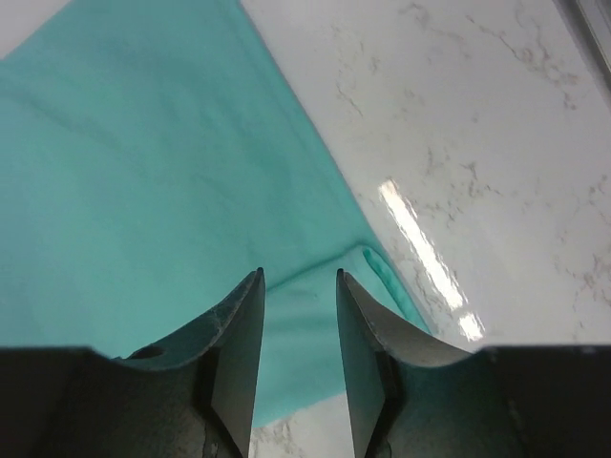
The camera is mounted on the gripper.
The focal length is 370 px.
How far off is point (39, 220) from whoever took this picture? Maybe 11.9 in.
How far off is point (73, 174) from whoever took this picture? Maybe 11.4 in.
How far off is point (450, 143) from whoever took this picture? Maybe 9.9 in.
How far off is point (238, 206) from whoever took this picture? Maybe 11.0 in.
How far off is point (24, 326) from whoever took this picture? Maybe 12.8 in.
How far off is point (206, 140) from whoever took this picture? Maybe 10.7 in.
